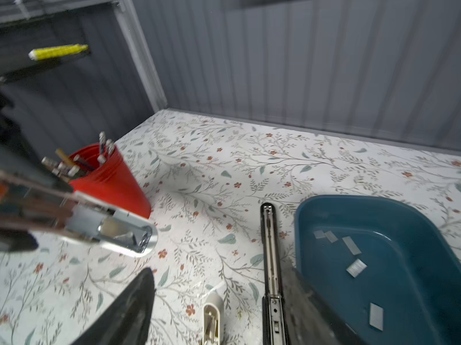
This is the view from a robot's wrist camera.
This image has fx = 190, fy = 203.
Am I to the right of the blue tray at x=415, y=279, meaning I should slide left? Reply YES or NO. NO
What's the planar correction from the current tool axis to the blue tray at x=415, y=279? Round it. Move the gripper 0.26 m right and 0.15 m down.
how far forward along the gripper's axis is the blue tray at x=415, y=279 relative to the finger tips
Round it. I'd say 0.10 m.
